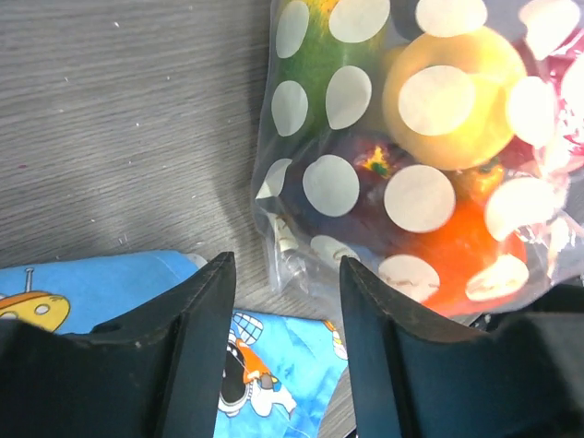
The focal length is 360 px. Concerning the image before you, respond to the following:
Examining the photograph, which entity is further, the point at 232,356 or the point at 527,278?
the point at 232,356

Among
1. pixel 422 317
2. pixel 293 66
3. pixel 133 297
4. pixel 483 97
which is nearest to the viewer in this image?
pixel 422 317

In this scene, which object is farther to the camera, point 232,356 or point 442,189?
point 232,356

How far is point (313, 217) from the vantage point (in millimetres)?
173

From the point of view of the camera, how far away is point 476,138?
0.470 feet

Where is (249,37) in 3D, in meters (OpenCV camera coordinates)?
(-0.027, -0.116, 0.231)

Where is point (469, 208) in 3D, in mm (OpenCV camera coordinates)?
(72, -4, 146)

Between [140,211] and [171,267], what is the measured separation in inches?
1.54

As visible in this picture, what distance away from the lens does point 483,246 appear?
15.0 centimetres

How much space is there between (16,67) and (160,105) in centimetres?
6.5

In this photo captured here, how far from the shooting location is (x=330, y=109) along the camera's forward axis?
0.17 metres

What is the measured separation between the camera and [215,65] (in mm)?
219

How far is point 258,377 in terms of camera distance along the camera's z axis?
199mm

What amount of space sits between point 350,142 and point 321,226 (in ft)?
0.13

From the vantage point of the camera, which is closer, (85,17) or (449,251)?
(449,251)

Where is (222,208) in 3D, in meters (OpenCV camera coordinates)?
(-0.042, -0.006, 0.220)

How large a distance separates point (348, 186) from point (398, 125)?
3.3 centimetres

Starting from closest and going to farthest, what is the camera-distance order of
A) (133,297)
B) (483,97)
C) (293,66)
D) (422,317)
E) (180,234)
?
1. (422,317)
2. (483,97)
3. (133,297)
4. (293,66)
5. (180,234)

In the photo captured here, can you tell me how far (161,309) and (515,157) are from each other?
14.2 centimetres

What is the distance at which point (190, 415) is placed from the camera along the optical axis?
8.4cm

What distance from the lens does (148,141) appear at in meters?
0.20

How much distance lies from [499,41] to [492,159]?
0.148 ft

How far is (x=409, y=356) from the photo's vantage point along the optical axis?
63mm
